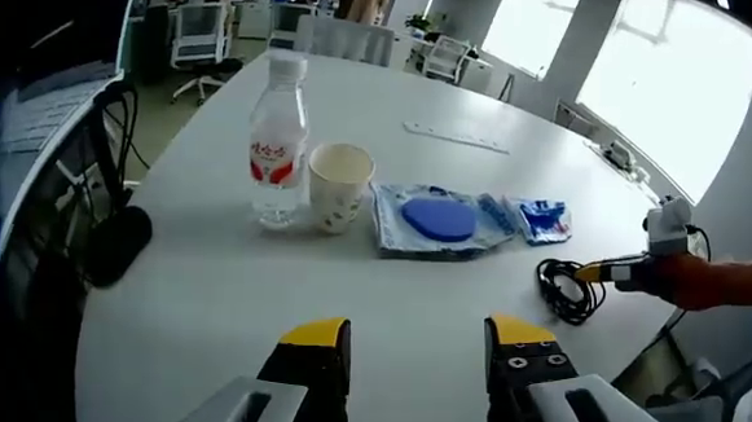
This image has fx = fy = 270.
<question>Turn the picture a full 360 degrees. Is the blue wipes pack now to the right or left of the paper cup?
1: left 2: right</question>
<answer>2</answer>
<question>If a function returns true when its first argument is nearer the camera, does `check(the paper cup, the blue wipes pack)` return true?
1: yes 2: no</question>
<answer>1</answer>
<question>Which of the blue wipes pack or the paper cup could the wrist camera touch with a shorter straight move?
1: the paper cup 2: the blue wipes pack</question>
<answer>1</answer>
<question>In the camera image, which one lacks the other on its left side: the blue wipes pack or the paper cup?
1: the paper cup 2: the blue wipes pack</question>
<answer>1</answer>
